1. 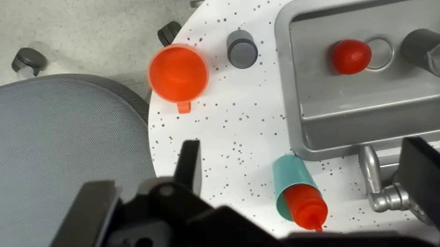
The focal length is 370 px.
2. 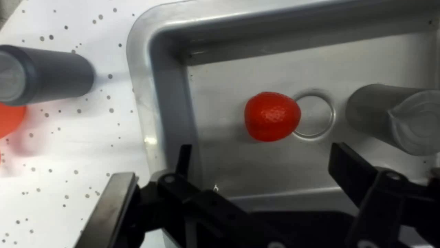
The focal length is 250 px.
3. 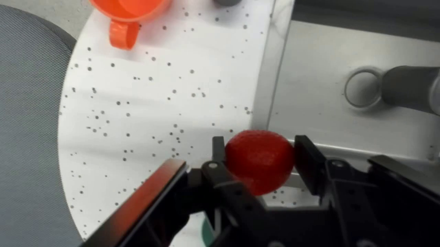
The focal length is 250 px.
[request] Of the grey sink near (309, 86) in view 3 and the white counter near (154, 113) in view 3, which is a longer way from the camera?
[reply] The grey sink.
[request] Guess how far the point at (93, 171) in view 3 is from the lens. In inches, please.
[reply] Roughly 8.9 inches.
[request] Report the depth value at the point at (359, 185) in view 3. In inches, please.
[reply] Roughly 4.0 inches.
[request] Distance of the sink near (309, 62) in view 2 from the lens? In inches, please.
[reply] Roughly 8.3 inches.
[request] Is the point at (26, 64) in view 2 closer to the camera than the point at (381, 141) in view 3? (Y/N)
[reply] Y.
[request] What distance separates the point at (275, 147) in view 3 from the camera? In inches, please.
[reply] Roughly 6.2 inches.
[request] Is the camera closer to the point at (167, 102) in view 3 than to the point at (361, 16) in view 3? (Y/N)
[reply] Y.
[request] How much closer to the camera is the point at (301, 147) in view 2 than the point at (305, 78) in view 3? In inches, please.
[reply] 1.6 inches.
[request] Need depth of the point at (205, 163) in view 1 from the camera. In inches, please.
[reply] Roughly 17.1 inches.
